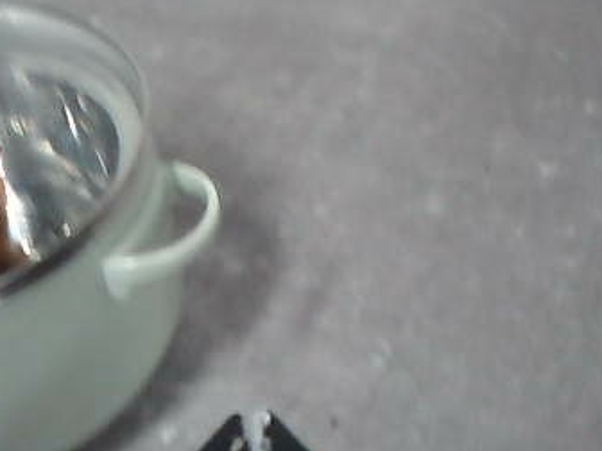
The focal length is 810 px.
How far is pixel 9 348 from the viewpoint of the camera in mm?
315

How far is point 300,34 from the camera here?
2.289 ft

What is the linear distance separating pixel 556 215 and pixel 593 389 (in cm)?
13.5

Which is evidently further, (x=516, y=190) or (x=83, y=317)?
(x=516, y=190)

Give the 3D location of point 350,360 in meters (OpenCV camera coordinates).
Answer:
(0.027, 0.075, 0.446)

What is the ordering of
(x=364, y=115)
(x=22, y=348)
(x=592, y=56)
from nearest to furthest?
(x=22, y=348), (x=364, y=115), (x=592, y=56)

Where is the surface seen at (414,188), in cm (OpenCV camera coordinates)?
(7.6, -2.4, 55.1)

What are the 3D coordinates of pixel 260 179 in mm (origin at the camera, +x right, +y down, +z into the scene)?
(-28, -32, 560)

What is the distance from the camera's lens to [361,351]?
1.477 ft

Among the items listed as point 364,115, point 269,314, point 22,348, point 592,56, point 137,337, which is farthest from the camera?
point 592,56

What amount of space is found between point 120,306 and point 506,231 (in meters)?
0.268

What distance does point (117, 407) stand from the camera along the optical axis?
1.269ft

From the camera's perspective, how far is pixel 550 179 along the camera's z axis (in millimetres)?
555

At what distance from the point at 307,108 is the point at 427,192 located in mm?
126

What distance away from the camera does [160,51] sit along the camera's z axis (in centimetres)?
68.4

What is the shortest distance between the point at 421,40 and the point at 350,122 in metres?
0.130

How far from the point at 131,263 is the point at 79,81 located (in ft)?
0.420

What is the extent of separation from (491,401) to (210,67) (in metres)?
0.369

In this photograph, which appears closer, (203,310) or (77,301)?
(77,301)

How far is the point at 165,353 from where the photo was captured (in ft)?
1.476

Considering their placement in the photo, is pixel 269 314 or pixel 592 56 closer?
pixel 269 314

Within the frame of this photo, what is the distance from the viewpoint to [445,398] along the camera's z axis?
0.427m

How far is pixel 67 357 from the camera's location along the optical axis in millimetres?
340
